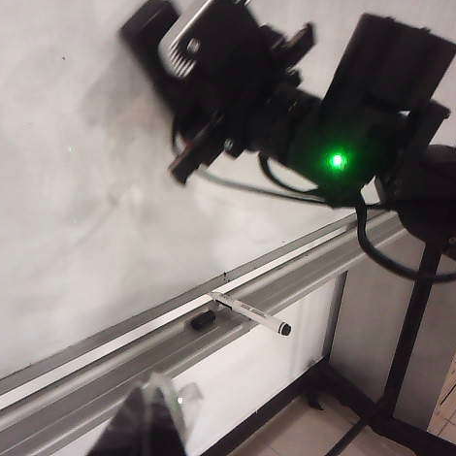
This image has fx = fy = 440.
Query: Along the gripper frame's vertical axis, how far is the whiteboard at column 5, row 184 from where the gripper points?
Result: Down: 6.6 cm
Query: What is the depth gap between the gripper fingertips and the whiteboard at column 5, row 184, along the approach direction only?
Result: 26.3 cm
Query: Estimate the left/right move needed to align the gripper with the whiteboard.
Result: Left: 14.0 cm
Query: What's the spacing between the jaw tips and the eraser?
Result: 32.8 cm
